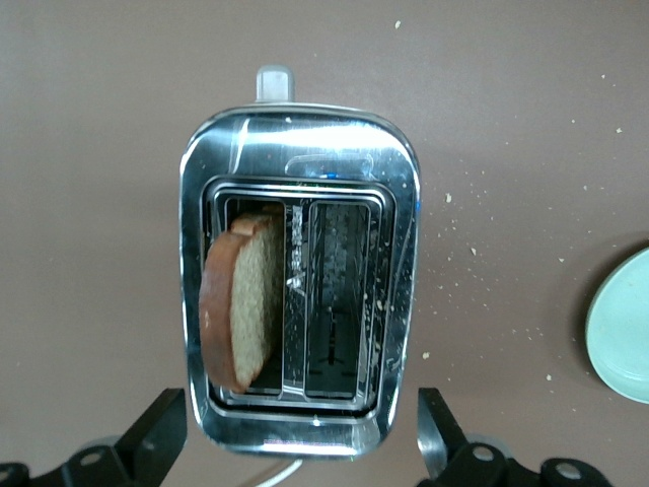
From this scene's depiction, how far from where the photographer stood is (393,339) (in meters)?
0.26

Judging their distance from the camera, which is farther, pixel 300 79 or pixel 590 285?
pixel 590 285

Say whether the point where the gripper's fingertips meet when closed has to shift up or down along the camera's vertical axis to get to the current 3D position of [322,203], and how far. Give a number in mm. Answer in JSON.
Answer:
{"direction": "up", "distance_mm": 89}

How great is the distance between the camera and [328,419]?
275 mm

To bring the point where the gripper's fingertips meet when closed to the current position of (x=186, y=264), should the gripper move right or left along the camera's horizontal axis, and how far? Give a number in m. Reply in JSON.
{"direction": "left", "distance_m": 0.080}

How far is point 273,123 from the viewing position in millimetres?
226

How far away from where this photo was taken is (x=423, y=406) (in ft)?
0.46

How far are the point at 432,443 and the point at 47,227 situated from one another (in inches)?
18.36

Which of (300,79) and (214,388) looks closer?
(214,388)

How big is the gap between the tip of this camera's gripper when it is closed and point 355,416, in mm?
128

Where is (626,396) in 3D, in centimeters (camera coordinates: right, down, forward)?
(33.8, 16.8, 44.2)

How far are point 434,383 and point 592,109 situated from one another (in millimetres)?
340

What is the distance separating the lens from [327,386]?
27.9cm

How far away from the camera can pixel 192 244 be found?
0.802 feet

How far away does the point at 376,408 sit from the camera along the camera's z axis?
10.79 inches

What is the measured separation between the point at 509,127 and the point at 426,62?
0.11 meters

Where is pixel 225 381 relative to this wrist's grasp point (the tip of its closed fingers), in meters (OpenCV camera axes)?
(-0.050, 0.016, 0.066)

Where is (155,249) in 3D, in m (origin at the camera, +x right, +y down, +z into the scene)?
(-0.191, 0.001, 0.433)

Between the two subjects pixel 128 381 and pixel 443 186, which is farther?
pixel 128 381

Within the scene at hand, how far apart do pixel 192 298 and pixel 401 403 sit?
0.33 m

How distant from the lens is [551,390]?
0.47 meters

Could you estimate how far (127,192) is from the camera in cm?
41.8

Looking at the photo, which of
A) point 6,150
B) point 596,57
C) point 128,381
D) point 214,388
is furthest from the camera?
point 128,381

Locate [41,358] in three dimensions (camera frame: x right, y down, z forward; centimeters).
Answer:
(-34.8, 13.4, 47.2)

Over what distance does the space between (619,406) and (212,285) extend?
1.698 feet

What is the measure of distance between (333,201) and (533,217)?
0.28 m

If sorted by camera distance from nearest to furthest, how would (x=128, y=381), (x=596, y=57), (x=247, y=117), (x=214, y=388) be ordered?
(x=247, y=117), (x=214, y=388), (x=596, y=57), (x=128, y=381)
